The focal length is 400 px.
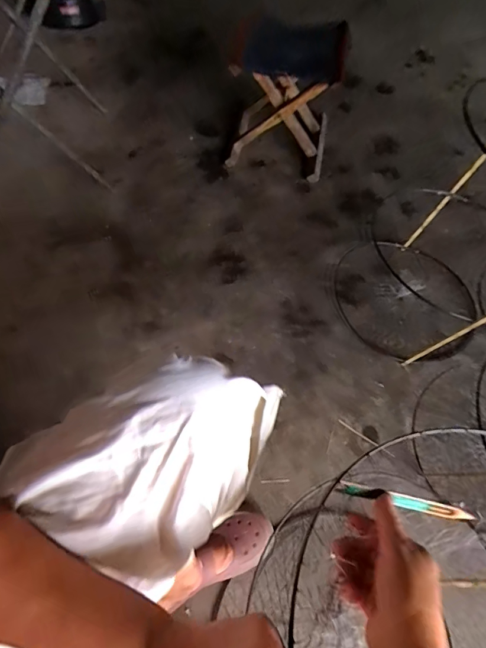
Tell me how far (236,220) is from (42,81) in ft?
2.673

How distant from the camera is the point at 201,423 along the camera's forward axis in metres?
0.309

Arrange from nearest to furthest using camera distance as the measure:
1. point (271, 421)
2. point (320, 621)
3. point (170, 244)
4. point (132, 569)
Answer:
1. point (132, 569)
2. point (271, 421)
3. point (320, 621)
4. point (170, 244)

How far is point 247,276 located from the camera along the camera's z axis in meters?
0.948

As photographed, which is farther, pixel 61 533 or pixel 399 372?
pixel 399 372

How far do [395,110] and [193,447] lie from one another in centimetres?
135.9

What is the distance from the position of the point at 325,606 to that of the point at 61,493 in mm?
506

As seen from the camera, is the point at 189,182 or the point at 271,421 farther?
the point at 189,182

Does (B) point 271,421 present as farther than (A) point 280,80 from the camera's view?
No

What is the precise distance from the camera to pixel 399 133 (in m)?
1.230

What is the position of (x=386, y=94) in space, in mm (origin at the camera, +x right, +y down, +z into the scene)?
(466, -746, 1311)

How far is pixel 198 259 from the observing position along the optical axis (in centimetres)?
95.5

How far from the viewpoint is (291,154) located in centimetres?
109.5

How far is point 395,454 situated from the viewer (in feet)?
2.457

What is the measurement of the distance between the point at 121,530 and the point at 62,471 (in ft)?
0.204

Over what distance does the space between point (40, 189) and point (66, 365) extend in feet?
1.712

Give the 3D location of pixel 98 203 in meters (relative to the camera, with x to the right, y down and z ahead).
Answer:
(-0.389, -0.326, 1.087)

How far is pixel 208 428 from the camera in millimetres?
316

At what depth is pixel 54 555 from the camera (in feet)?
0.905

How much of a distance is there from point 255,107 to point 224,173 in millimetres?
262

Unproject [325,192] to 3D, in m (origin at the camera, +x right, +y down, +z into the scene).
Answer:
(0.227, -0.363, 1.113)

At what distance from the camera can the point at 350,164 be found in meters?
1.137

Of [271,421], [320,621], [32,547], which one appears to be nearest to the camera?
[32,547]
